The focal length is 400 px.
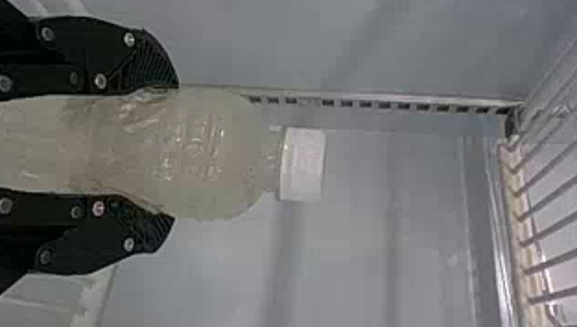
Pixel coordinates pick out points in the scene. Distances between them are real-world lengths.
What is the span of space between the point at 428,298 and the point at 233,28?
0.218 m

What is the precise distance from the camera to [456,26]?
218 millimetres

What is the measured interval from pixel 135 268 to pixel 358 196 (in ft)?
0.557

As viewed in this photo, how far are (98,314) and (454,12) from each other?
29.1 centimetres

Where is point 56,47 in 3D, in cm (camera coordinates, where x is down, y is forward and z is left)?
(-3.5, 12.0, 6.9)

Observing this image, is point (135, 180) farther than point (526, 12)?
No

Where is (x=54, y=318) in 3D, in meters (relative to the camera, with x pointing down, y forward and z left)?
(0.095, 0.255, 0.143)

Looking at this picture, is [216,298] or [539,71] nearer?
[539,71]

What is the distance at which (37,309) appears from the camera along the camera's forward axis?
24.4 centimetres

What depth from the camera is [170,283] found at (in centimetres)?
28.9

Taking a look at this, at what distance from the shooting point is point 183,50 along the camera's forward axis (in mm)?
272

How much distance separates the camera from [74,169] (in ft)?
0.470

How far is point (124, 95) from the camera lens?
145mm

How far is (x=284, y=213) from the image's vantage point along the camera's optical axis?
0.301m

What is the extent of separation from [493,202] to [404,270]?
0.084 meters

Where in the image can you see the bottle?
(209, 152)

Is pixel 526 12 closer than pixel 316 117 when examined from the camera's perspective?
Yes

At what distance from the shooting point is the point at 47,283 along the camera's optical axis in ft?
0.814
